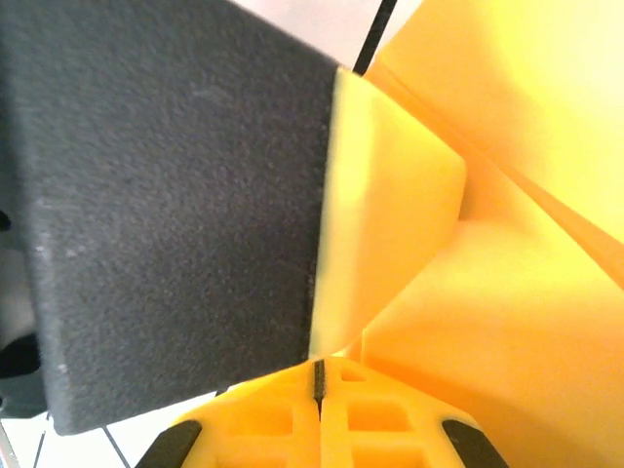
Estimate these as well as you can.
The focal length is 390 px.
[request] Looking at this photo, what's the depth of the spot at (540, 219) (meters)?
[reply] 0.073
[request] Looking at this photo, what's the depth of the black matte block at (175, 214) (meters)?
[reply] 0.041
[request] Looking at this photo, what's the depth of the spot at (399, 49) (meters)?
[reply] 0.088
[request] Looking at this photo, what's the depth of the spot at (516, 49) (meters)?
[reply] 0.074
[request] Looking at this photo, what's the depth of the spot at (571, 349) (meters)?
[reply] 0.070
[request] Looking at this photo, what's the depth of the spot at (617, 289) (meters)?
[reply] 0.066
